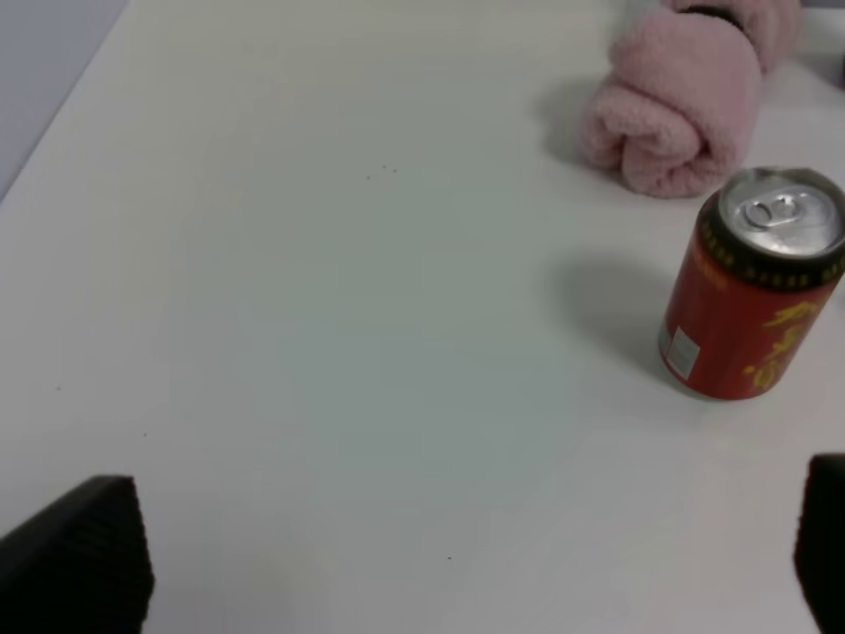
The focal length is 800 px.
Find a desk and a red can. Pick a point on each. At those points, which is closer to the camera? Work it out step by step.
Desk: at (332, 332), depth ≈ 45.1 cm
Red can: at (747, 304), depth ≈ 35.4 cm
Depths: 35.4 < 45.1
Closer to the camera: red can
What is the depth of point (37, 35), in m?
0.54
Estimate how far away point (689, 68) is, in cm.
45.6
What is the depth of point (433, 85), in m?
0.59
